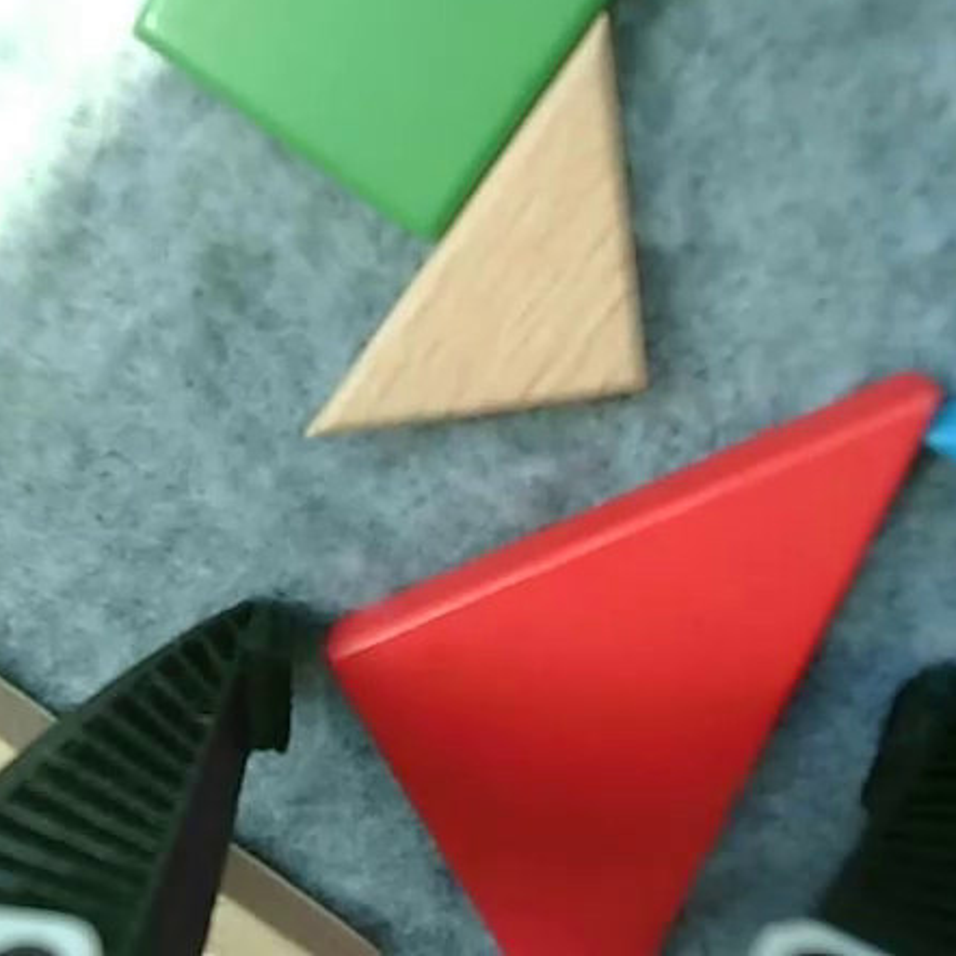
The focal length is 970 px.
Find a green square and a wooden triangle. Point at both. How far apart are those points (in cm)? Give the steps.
Green square: pixel (388, 27), depth ≈ 8.8 cm
Wooden triangle: pixel (518, 310), depth ≈ 9.4 cm
Offset across the image ≈ 2.8 cm
Depth offset = 9.4 - 8.8 = 0.6 cm
Distance = √(offset across the image² + depth offset²) = √(2.8² + 0.6²) = 2.9 cm
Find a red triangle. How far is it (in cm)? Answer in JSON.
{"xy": [647, 652], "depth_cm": 10.5}
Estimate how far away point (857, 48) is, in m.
0.091
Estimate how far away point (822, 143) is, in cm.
9.4
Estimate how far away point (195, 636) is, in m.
0.108
